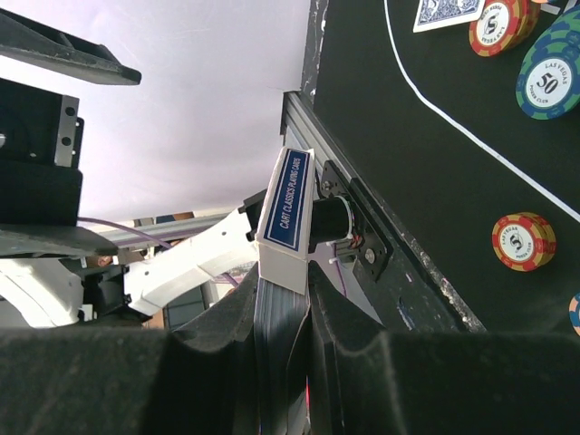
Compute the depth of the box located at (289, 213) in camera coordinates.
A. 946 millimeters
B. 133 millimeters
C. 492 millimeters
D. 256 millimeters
B
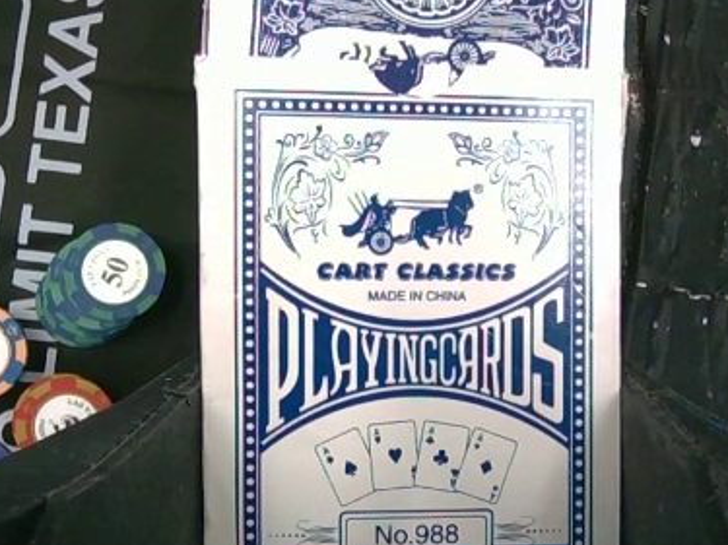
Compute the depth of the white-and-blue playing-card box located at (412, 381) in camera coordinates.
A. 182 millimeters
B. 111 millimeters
B
